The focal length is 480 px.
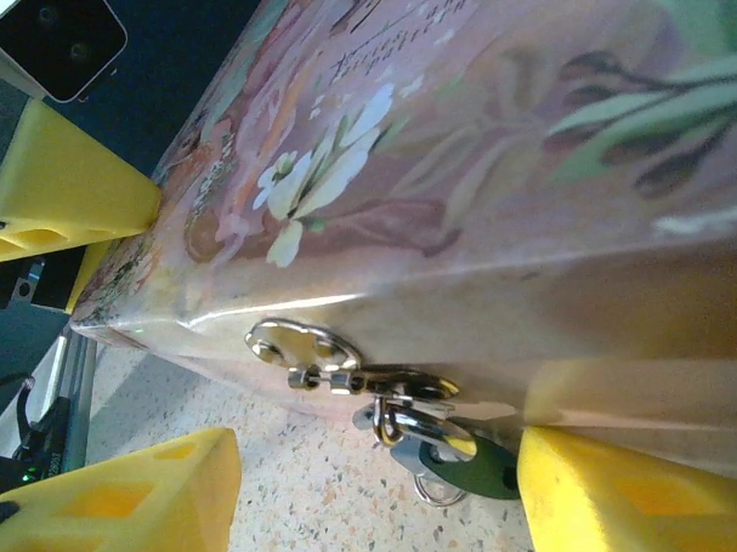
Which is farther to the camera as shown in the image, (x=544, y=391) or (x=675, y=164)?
(x=544, y=391)

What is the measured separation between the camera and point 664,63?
0.118ft

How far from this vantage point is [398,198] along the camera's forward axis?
0.174 feet

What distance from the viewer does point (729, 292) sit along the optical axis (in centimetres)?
3.3

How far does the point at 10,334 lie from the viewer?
586mm

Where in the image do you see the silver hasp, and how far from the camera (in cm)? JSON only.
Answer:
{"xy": [299, 343], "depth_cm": 6.8}

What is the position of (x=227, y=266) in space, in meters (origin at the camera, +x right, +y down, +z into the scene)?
(-0.023, -0.002, 0.079)

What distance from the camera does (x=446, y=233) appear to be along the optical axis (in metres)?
0.045

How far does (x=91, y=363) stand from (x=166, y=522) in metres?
0.443

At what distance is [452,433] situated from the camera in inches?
3.44

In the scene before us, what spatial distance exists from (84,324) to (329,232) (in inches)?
3.94

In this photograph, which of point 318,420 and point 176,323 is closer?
point 176,323

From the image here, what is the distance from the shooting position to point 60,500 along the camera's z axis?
0.216 ft

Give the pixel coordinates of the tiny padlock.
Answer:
(472,467)

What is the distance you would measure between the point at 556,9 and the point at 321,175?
0.037 m

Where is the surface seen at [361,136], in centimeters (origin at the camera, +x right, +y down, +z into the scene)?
(-0.1, -2.0, 6.8)

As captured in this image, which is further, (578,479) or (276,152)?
(276,152)

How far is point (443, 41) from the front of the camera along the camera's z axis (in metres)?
0.065
